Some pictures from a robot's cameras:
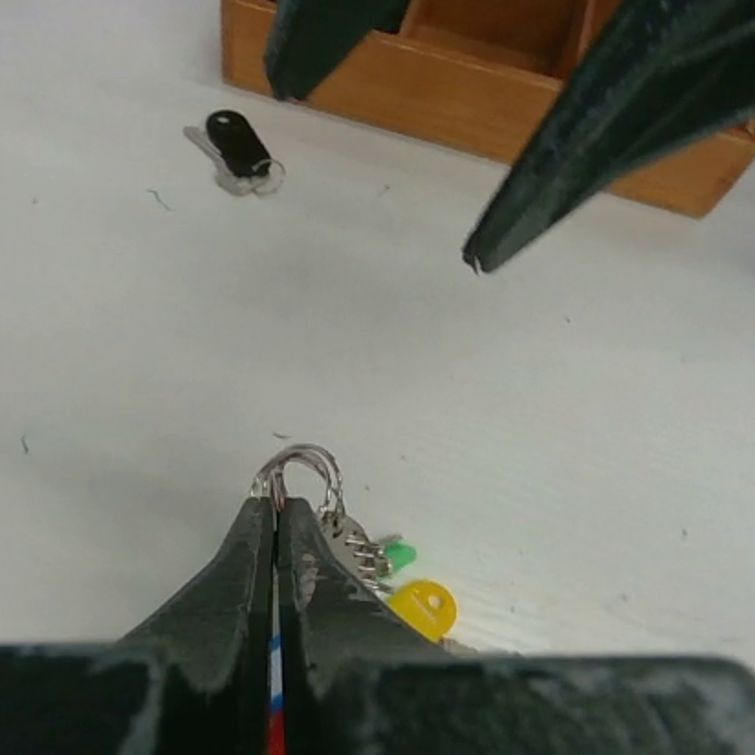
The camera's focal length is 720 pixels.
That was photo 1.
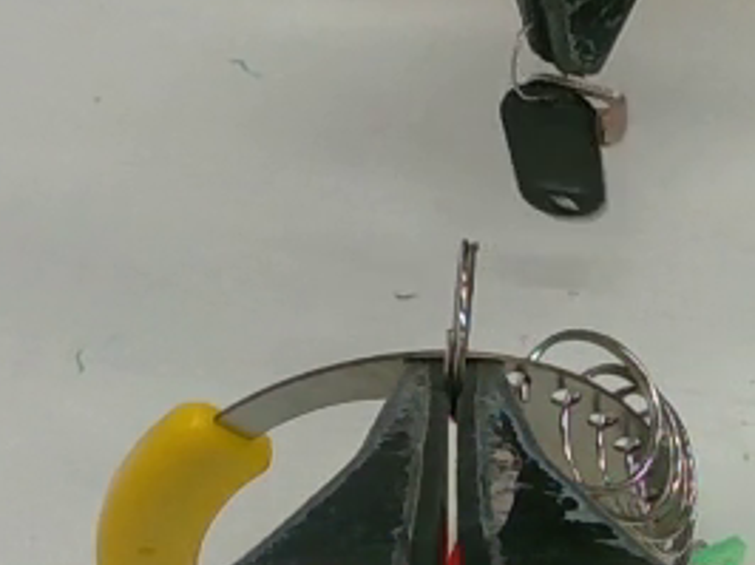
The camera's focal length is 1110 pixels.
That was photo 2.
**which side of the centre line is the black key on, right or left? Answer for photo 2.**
right

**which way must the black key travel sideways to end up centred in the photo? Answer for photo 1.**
right

